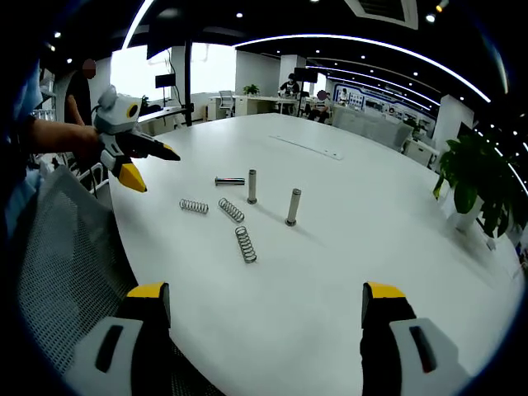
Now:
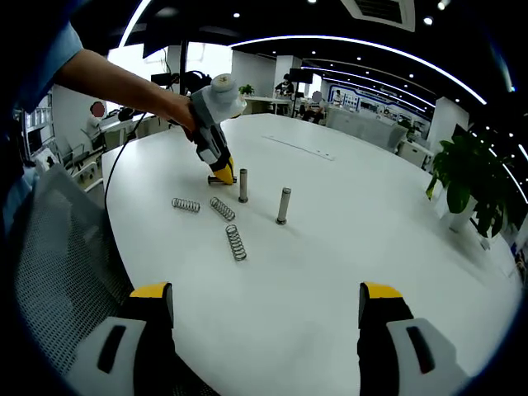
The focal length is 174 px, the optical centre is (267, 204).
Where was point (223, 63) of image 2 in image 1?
[227, 63]
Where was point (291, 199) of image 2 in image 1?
[301, 200]
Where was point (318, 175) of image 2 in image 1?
[325, 175]
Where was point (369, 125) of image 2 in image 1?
[374, 124]
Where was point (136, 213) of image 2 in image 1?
[144, 214]
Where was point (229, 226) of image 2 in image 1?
[239, 228]
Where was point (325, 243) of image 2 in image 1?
[334, 244]
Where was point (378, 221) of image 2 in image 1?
[386, 221]
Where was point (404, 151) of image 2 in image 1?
[410, 150]
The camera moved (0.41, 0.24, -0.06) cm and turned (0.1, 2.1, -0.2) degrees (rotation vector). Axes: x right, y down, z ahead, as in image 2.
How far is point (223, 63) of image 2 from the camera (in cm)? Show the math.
In image 1: (227, 63)
Lens distortion: too large to triangulate
Depth ~ 368.7 cm
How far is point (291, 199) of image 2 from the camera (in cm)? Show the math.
In image 1: (301, 200)
Lens distortion: small
With the camera's turn undone = (301, 200) rotated by (-0.1, -2.1, 0.2) degrees = (294, 200)
Parallax in x = 294 - 291 = 3 px, too small to triangulate
Depth ~ 32.1 cm
